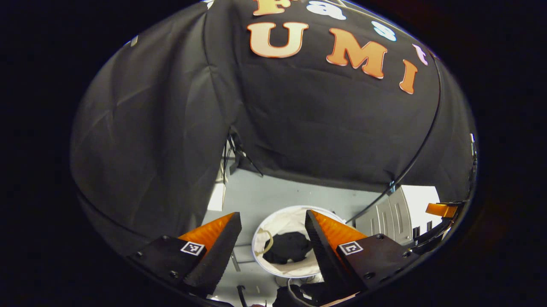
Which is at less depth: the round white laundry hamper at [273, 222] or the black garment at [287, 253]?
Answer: The round white laundry hamper is closer.
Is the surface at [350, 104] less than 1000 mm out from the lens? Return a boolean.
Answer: true
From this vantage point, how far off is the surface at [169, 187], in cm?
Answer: The depth is 52.2 cm.
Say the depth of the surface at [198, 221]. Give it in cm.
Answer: 75.4 cm from the camera.
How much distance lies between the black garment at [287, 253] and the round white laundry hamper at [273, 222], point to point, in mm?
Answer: Roughly 428 mm in a straight line.
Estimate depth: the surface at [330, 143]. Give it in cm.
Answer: I'd say 80.9 cm.
